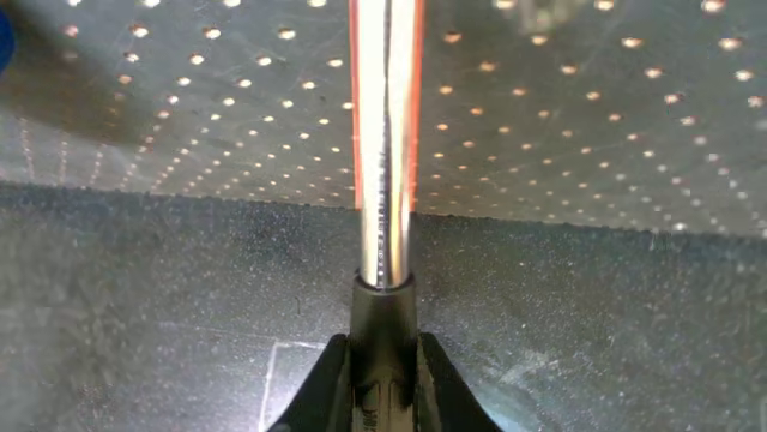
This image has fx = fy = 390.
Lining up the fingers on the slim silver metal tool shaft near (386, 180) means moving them 0cm right and 4cm up.
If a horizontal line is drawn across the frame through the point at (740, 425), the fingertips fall above it.
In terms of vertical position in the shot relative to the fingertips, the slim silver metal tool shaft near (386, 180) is further up.
